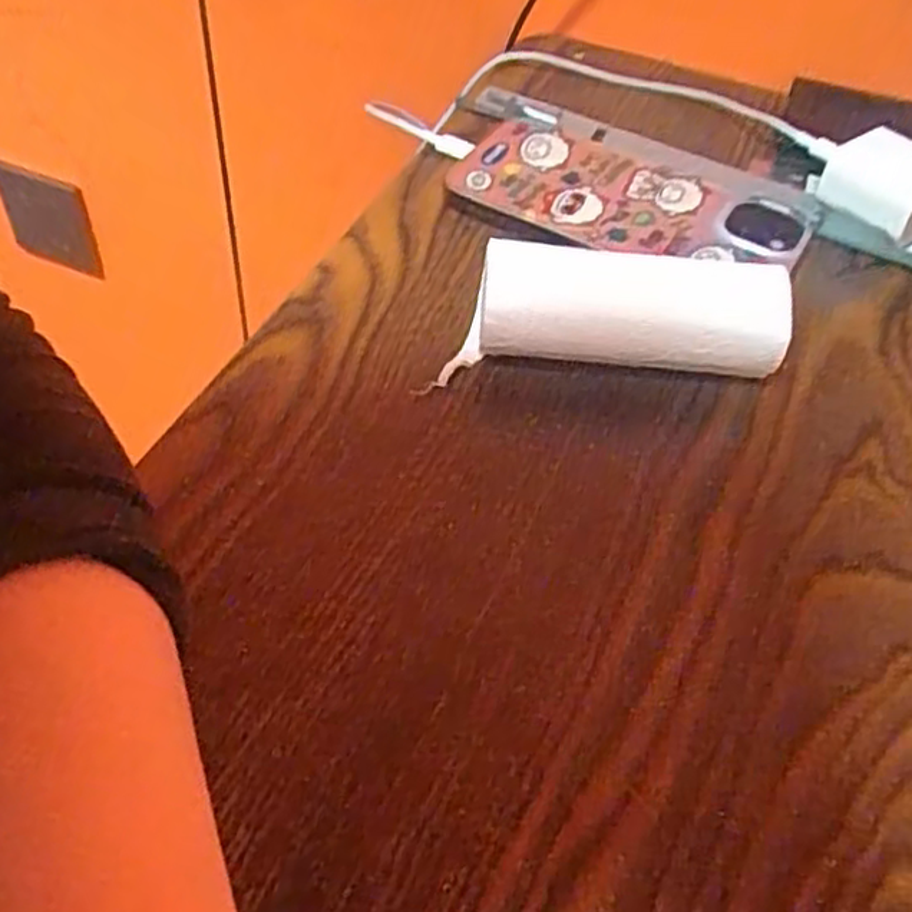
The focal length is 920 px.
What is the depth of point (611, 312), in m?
0.300
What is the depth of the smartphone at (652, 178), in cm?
37.1
